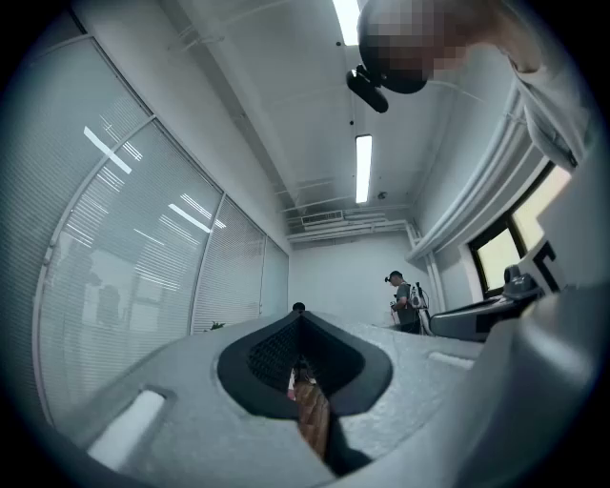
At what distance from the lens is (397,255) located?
2974 mm

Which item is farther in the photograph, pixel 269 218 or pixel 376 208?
pixel 376 208

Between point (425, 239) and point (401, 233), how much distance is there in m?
1.132

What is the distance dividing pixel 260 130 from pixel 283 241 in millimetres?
2164

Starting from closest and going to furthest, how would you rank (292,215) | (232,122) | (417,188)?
(232,122)
(417,188)
(292,215)

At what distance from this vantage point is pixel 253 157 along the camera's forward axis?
2.238 meters

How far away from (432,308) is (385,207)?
7.962 ft

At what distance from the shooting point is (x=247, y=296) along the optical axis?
1733 millimetres

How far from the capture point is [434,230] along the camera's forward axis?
6.140ft

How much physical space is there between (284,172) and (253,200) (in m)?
0.804

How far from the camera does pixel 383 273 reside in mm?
2900

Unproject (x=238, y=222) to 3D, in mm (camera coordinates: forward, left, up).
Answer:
(1794, 878, 276)

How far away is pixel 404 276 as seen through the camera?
9.022 feet

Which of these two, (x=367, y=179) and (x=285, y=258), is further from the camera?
(x=285, y=258)

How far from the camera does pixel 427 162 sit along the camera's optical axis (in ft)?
6.681

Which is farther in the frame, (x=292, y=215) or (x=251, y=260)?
(x=292, y=215)

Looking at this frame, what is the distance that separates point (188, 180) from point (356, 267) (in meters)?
3.247

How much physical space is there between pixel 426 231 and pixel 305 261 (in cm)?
281.4

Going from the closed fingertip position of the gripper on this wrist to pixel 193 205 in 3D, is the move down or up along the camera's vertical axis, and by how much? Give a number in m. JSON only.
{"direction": "up", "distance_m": 0.414}

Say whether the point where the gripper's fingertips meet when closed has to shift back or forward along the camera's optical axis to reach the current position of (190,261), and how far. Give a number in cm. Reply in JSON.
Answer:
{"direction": "forward", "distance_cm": 94.1}

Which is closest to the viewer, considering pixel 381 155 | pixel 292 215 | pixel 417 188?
pixel 381 155

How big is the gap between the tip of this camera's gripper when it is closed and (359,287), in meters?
3.160

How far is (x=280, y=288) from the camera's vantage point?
271.4 cm

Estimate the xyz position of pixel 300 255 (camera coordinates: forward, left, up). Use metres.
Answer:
(3.542, 0.109, -0.312)

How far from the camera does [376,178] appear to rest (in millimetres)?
2552

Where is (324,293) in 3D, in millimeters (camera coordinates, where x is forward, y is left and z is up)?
(3022, -424, -1087)

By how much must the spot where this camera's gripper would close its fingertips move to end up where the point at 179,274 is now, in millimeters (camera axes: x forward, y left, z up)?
(827, 1026, -196)
